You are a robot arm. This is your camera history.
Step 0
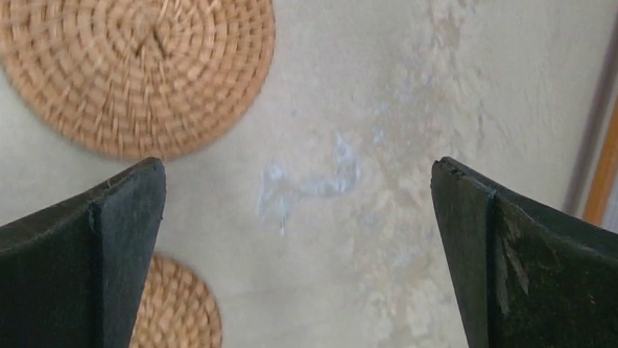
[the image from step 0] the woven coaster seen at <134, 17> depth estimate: 0.161 m
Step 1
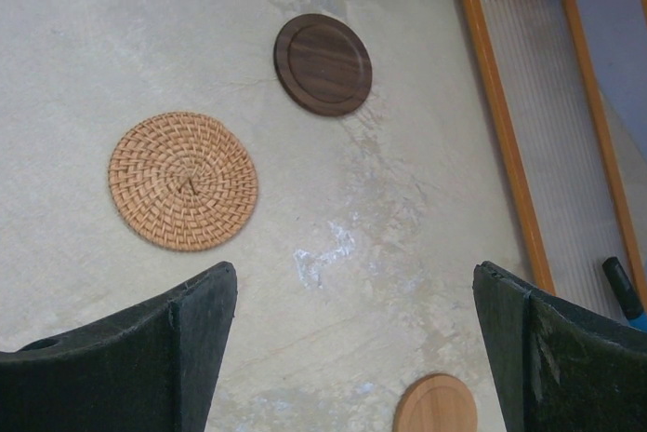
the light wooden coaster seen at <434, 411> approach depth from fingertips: 0.015 m
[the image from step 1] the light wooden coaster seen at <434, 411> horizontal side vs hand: right
